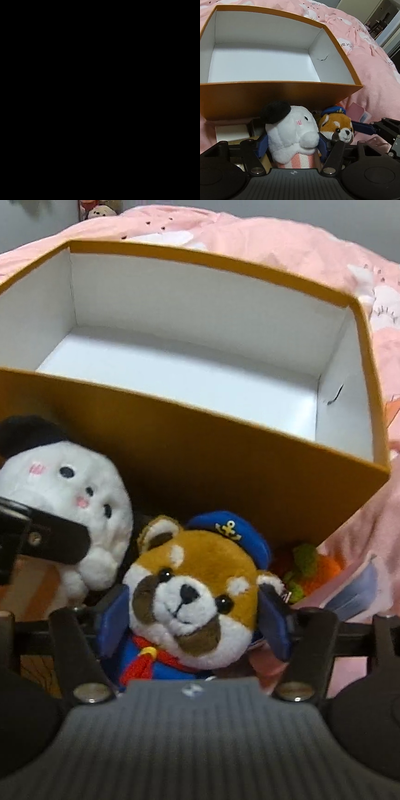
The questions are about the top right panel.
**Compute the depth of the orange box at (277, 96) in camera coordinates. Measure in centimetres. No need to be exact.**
Close to 17 centimetres.

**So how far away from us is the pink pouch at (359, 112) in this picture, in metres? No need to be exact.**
I'd estimate 0.25 metres.

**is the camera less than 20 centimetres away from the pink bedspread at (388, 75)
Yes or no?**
no

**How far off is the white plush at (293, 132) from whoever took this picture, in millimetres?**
I'd estimate 129 millimetres.

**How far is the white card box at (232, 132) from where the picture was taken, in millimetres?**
I'd say 187 millimetres.

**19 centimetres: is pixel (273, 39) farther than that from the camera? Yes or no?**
yes

